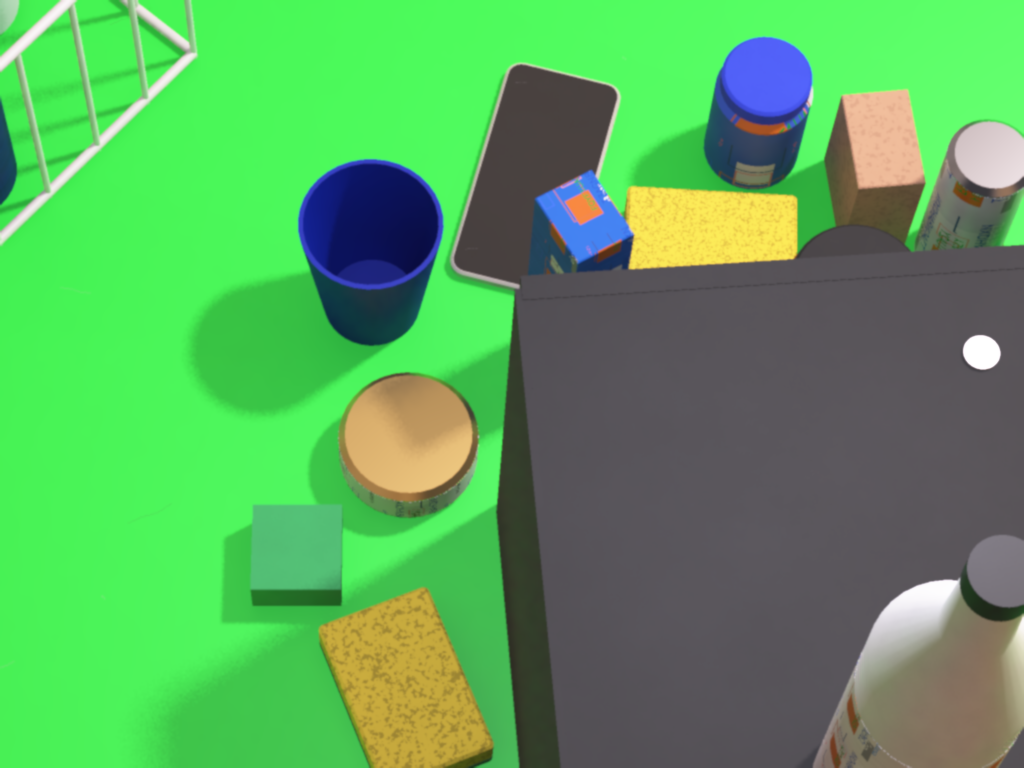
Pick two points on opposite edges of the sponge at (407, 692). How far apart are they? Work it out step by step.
Real span ≈ 7.1 cm
Edge pixels: (349, 716), (462, 670)
Apparent span = √((462 - 349)² + (716 - 670)²) = 122 px
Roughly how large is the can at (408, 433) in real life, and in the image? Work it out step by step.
Real span ≈ 8.9 cm
Edge pixels: (408, 372), (408, 517)
Apparent span = 517 - 372 = 145 px
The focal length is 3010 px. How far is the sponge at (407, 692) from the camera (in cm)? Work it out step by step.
Depth = focal length × real span / apparent span = 3010 × 7.1 / 122 = 175.2 cm
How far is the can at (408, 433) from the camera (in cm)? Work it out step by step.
Depth = focal length × real span / apparent span = 3010 × 8.9 / 145 = 184.8 cm
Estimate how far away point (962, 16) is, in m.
1.99
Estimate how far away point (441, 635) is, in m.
1.77
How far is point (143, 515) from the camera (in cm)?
182.8
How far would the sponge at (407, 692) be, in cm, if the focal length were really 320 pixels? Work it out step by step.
Depth = focal length × real span / apparent span = 320 × 7.1 / 122 = 18.6 cm
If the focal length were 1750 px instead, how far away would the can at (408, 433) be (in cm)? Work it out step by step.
Depth = focal length × real span / apparent span = 1750 × 8.9 / 145 = 107.4 cm
